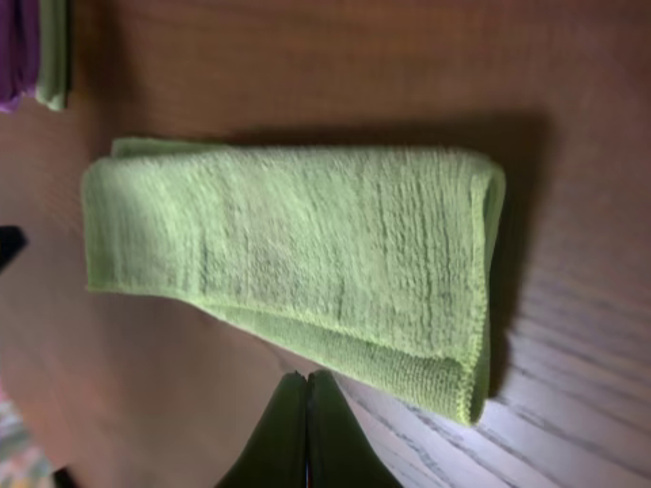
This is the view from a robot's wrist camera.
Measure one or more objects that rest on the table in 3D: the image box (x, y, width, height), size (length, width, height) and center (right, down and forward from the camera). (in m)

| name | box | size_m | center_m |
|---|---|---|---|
| green cloth | [83, 140, 422, 284] | [0.297, 0.107, 0.028] | [-0.057, -0.003, 0.247] |

